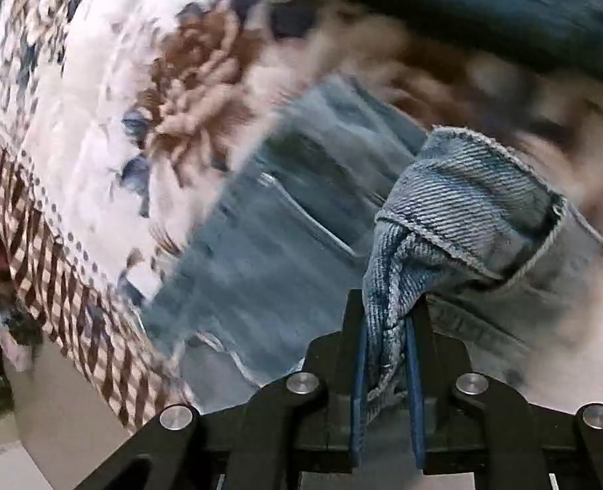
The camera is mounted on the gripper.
<question>How far back from the lens is point (359, 147)? (Unit: metres) Digits only.</question>
<answer>0.252</answer>
<question>Would you say point (506, 86) sits under 0.4 meters away from the camera? Write 1 for yes and 0 for no.</question>
<answer>1</answer>
<question>In terms of distance to the camera, which is greater: point (79, 22) or point (182, 164)?</question>
<answer>point (79, 22)</answer>
<question>Depth to point (286, 195), please. (Unit: metres) Digits only.</question>
<answer>0.291</answer>
<question>What's the range from the camera to point (226, 305)? (Unit: metres) Digits only.</question>
<answer>0.329</answer>
